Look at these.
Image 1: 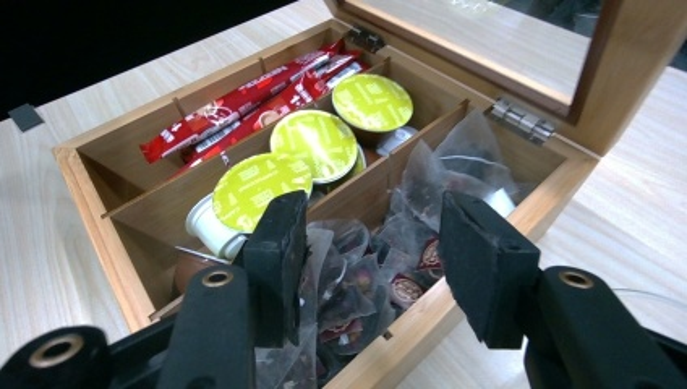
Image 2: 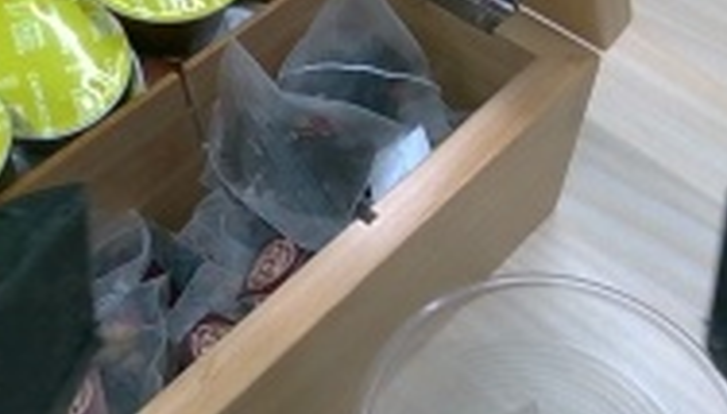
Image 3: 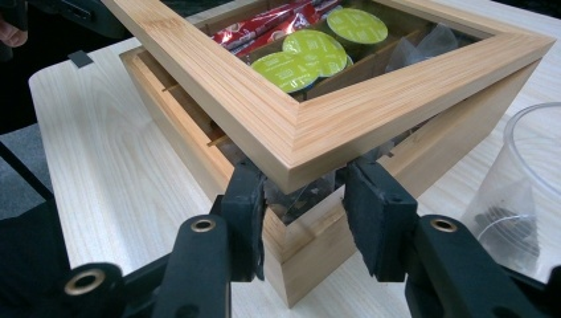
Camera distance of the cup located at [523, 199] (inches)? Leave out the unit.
5.0
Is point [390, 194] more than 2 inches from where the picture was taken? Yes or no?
yes
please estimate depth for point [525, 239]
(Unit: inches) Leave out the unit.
5.3
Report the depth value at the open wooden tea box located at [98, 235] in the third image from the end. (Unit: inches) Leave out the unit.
7.0
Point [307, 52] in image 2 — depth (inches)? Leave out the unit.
9.3
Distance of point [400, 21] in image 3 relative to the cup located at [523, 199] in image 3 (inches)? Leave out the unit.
7.6
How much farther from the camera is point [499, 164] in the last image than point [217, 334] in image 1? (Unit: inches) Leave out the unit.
3.3
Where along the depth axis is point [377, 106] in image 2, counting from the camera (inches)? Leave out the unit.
9.3
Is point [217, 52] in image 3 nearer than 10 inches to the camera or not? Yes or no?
yes
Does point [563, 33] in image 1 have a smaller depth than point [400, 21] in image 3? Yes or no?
yes
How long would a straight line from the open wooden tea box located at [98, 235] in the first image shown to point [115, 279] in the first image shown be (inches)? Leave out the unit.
1.2
